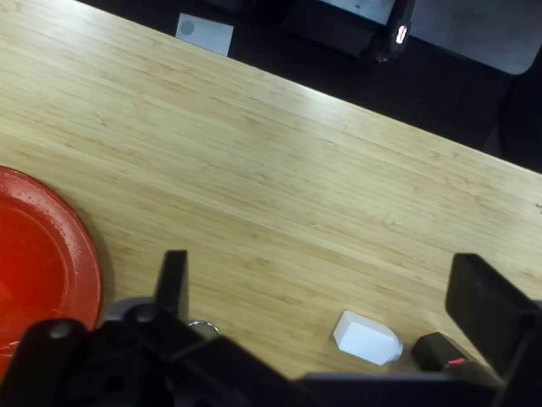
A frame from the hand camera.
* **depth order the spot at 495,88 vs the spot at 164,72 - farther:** the spot at 495,88
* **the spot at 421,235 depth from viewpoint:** 21.2 inches
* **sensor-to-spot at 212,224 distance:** 20.5 inches
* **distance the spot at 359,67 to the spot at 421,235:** 34.8 inches
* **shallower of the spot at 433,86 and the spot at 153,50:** the spot at 153,50
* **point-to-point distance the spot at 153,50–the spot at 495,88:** 45.2 inches
